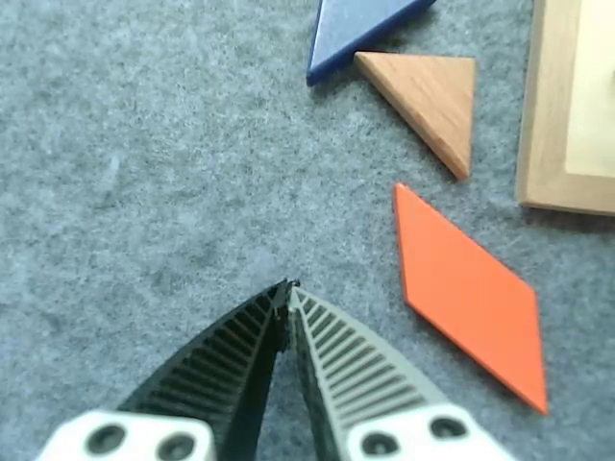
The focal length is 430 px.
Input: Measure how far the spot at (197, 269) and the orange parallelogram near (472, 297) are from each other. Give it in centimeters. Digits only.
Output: 8.1
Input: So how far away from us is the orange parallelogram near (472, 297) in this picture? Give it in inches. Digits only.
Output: 4.7
